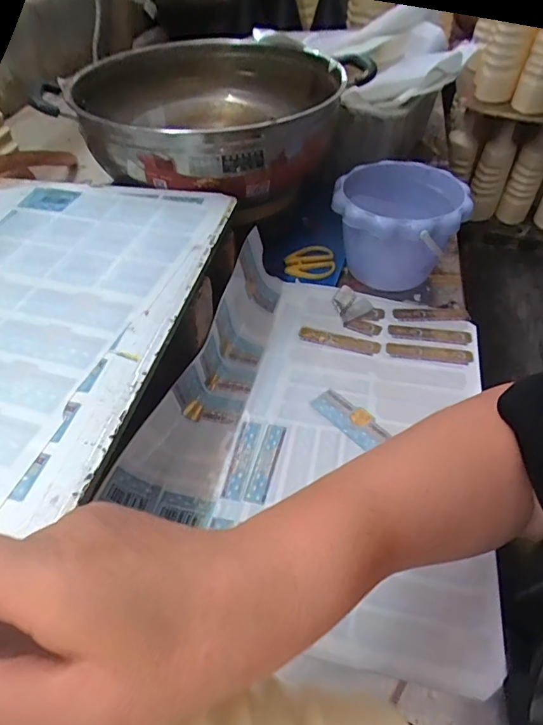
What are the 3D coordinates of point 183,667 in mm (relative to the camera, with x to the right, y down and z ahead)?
(-29, 99, 160)

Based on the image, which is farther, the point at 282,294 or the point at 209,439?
the point at 282,294

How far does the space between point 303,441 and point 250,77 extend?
499 mm

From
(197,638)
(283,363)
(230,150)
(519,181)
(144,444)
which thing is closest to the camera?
(197,638)

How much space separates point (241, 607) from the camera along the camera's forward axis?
0.575 ft

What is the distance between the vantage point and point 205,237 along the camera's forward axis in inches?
18.19

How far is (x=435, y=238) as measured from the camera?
53.3cm

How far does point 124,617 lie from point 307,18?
3.743ft

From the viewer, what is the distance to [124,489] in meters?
0.418

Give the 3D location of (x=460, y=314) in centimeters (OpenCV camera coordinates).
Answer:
(22.8, -5.8, 59.4)

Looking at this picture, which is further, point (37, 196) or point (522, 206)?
point (522, 206)

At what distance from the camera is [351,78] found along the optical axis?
0.598 m

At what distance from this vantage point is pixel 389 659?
34.5cm

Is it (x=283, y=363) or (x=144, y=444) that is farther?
(x=283, y=363)

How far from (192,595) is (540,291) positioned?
1094 mm

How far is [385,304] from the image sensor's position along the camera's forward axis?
59.9cm

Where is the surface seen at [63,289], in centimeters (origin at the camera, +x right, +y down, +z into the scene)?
(-18.0, -6.3, 42.6)

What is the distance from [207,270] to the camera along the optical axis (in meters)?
0.450

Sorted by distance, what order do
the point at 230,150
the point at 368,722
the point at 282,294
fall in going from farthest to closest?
the point at 282,294 > the point at 230,150 > the point at 368,722

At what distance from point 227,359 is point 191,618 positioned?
0.376m

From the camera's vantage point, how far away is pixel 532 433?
0.303 metres

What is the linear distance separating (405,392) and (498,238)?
0.961 m

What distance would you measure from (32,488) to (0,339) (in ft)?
0.481
